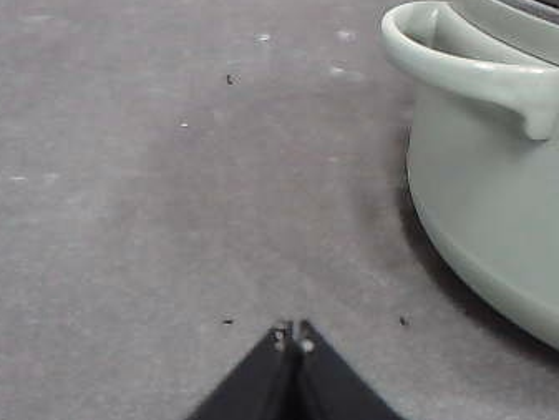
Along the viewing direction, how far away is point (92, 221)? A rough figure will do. 37 cm.
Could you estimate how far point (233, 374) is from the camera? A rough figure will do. 11 cm.
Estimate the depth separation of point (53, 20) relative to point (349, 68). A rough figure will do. 9 cm.
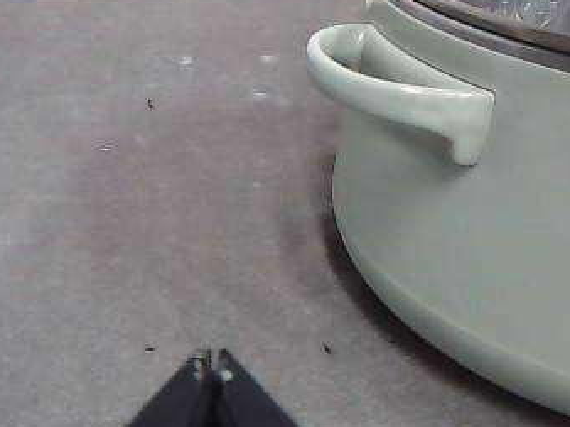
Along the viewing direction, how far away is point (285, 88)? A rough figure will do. 54 cm.
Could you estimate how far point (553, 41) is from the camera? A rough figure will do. 22 cm.
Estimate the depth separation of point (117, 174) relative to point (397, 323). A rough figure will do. 10 cm.
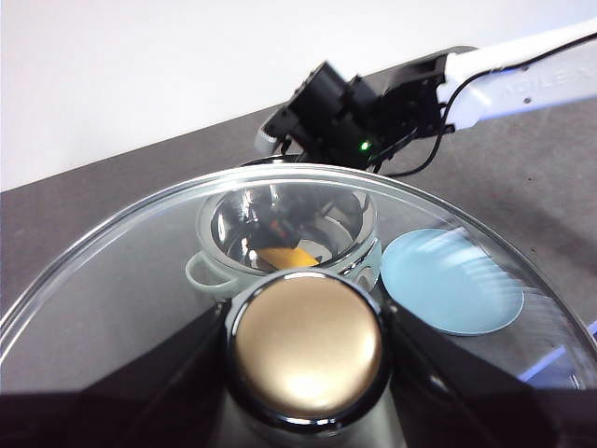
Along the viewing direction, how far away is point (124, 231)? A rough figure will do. 18 cm.
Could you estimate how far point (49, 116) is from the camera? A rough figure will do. 80 cm.
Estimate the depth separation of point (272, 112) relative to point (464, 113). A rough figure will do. 59 cm.
